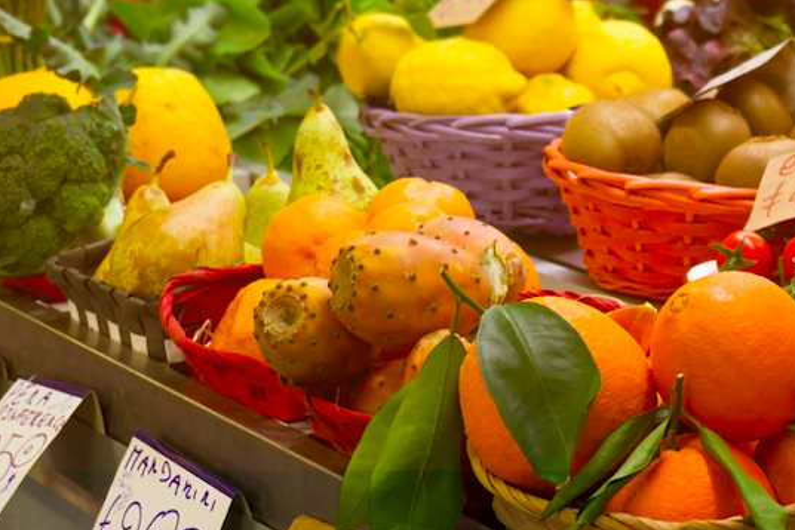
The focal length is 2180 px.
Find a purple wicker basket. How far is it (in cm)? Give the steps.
Pixel: (481, 161)
Edge pixels: (362, 115), (568, 213)
Size in the image = sqrt((568 - 362)**2 + (213 - 115)**2) = 228 px
Real size ~ 15.9 cm
Depth = focal length * real size / size in the image = 2180 * 15.9 / 228 = 152.0 cm
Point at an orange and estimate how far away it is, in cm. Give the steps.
Pixel: (604, 407)
Edge pixels: (475, 450), (640, 348)
Size in the image = sqrt((640 - 475)**2 + (450 - 348)**2) = 194 px
Real size ~ 8.9 cm
Depth = focal length * real size / size in the image = 2180 * 8.9 / 194 = 100.0 cm
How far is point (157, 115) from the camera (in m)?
1.515
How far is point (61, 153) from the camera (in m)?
1.352
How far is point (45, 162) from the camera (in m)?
1.346
